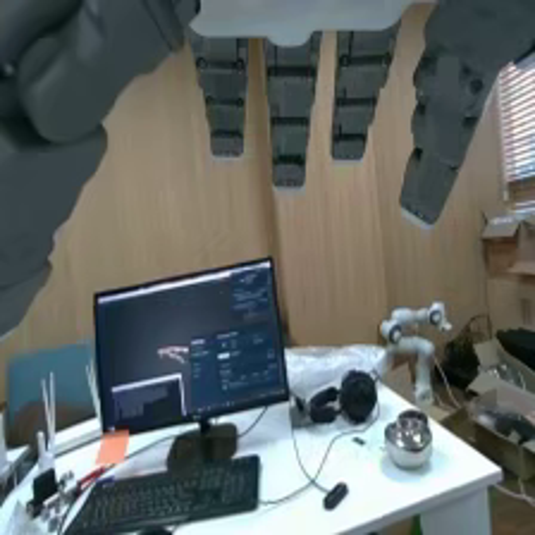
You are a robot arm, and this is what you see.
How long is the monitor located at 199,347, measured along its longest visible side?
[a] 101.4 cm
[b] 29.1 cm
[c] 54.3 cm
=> [c]
